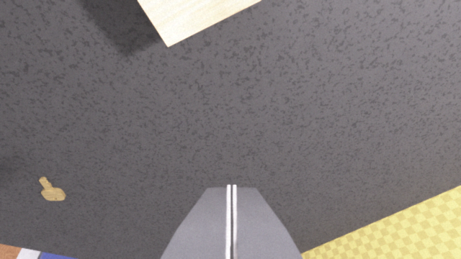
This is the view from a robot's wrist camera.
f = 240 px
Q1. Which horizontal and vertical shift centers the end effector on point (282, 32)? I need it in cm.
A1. 4.1 right; 3.7 up

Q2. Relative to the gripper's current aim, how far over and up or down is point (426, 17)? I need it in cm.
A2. 15.8 right; 4.7 up

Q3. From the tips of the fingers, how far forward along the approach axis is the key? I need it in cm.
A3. 16.1

